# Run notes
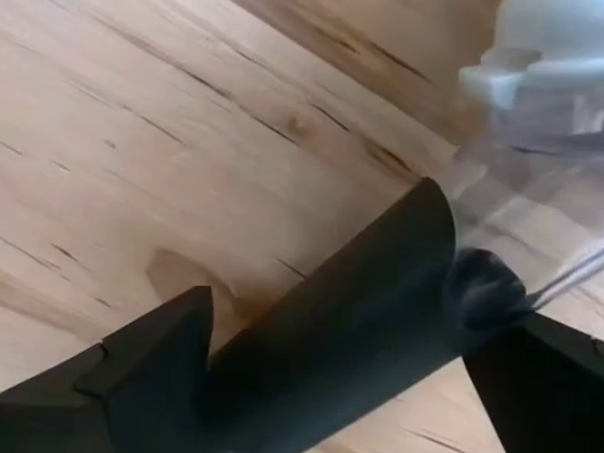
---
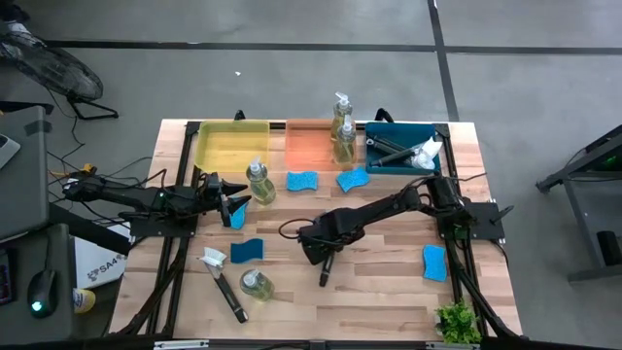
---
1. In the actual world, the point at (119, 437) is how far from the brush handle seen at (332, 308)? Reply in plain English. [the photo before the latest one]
approx 45 millimeters
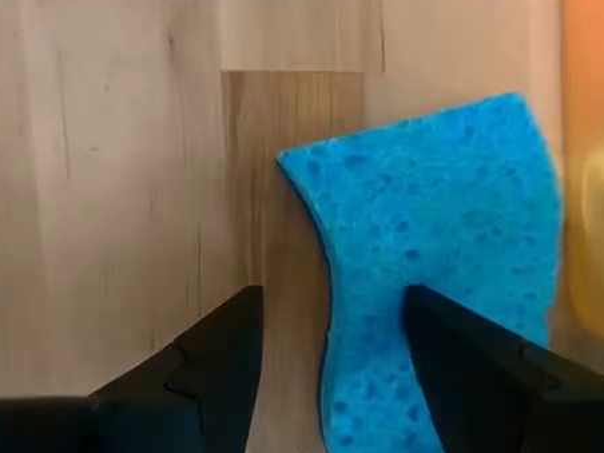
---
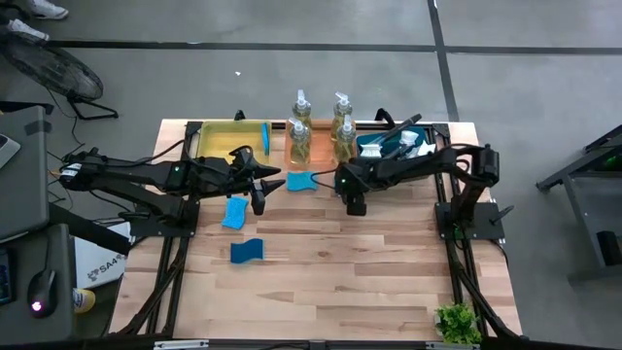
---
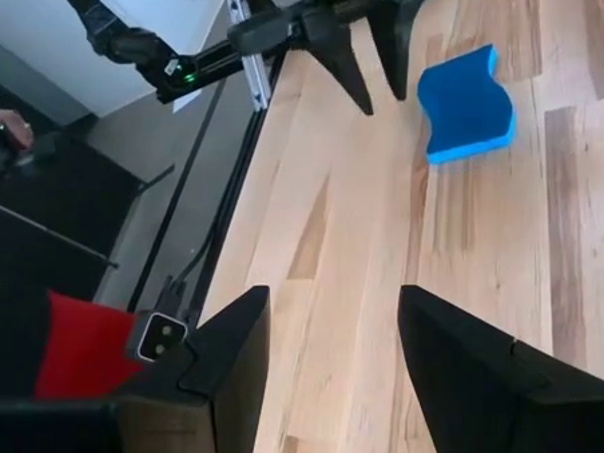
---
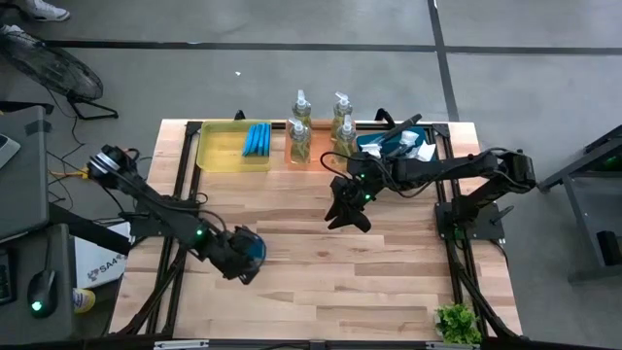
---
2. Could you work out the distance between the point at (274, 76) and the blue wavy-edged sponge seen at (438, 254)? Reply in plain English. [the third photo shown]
I get 60 millimeters.
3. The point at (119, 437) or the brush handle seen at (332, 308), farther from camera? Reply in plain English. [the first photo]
The brush handle seen at (332, 308) is deeper.
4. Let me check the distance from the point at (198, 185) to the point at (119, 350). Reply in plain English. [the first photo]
roughly 46 millimeters
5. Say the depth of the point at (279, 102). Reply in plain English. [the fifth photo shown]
About 565 millimeters from the camera.
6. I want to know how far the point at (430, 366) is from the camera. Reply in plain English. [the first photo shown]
Its depth is about 93 millimeters.
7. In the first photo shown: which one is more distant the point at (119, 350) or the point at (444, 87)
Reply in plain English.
the point at (444, 87)
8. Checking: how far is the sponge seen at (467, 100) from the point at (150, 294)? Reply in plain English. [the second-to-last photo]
Around 2015 millimeters, point to point.
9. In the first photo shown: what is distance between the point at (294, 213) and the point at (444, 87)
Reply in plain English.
Around 44 millimeters.
